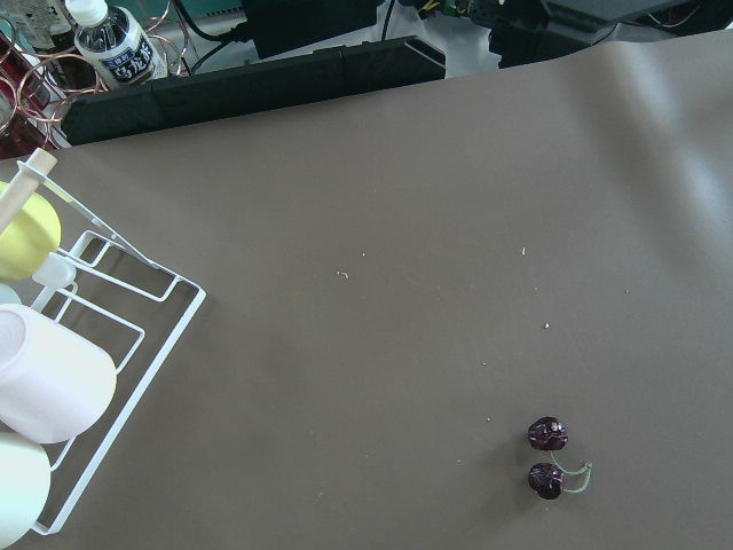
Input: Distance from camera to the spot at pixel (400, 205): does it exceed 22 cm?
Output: Yep.
